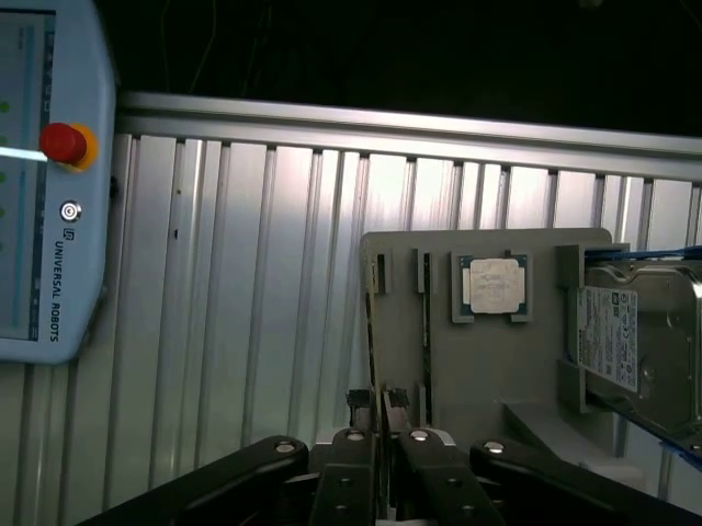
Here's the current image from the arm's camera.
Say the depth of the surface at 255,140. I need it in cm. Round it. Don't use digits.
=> thirty-seven centimetres
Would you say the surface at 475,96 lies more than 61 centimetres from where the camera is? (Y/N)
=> Y
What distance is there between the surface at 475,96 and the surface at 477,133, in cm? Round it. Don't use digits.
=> eighty-eight centimetres
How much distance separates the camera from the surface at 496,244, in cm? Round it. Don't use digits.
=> thirty-five centimetres
